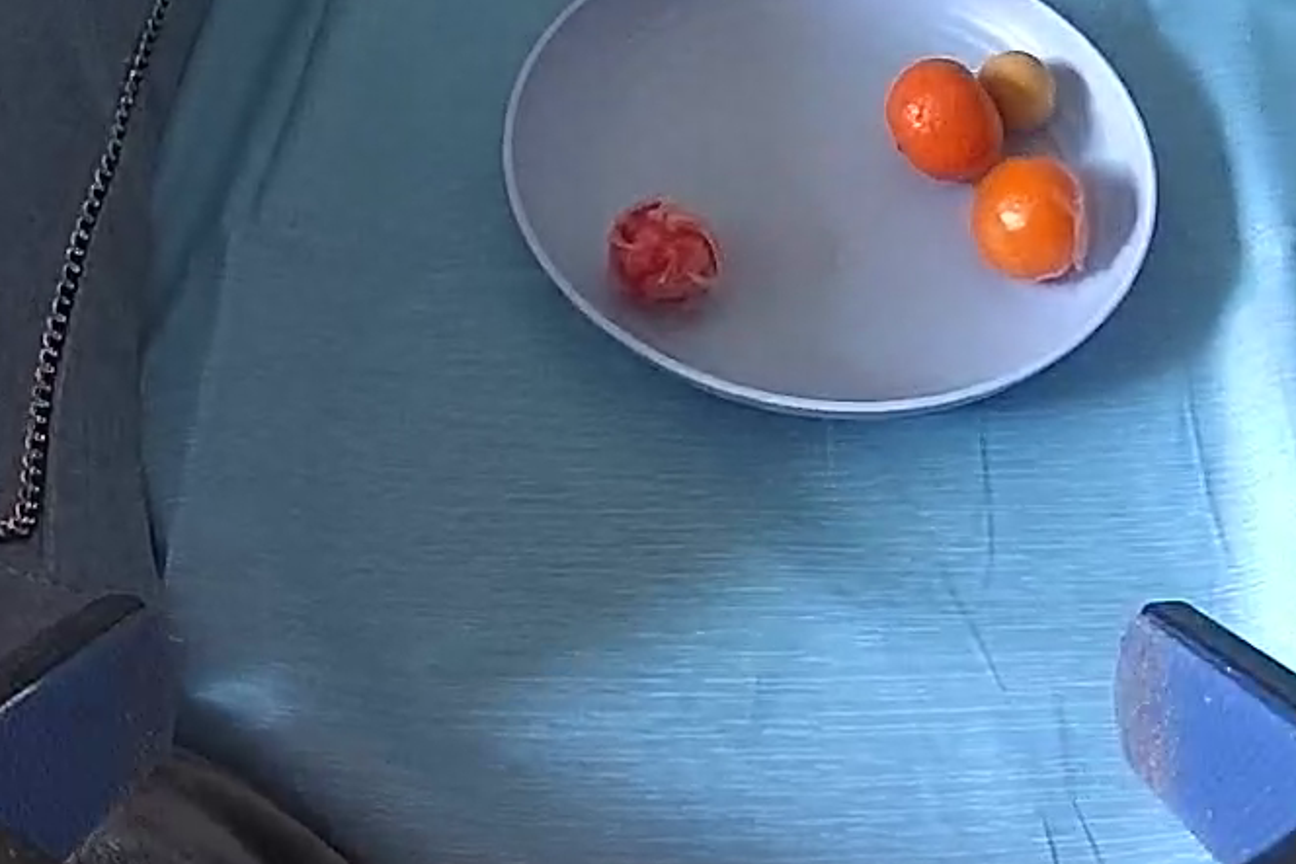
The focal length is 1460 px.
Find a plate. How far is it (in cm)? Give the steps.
Pixel: (723, 80)
Edge pixels: (504, 172), (1154, 172)
Size in pixels = 1154 - 504 = 650 px
Actual size ~ 19.5 cm
Distance from the camera = focal length * actual size / size in pixels = 1460 * 19.5 / 650 = 43.8 cm
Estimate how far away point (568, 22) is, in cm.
45.5
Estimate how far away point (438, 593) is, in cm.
35.6
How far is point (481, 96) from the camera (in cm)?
45.9
